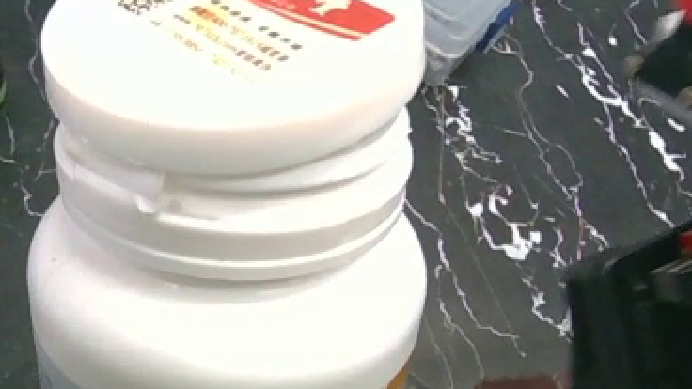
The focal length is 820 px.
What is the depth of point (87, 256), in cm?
8.6
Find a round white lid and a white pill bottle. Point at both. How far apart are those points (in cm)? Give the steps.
Round white lid: at (235, 53), depth ≈ 7.6 cm
White pill bottle: at (230, 269), depth ≈ 7.9 cm
Gap across the image ≈ 2.0 cm
Depth gap = 7.9 − 7.6 = 0.3 cm
Total distance = √(gap across the image² + depth gap²) = √(2.0² + 0.3²) = 2.0 cm
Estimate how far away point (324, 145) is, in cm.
7.3
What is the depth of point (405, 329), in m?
0.091
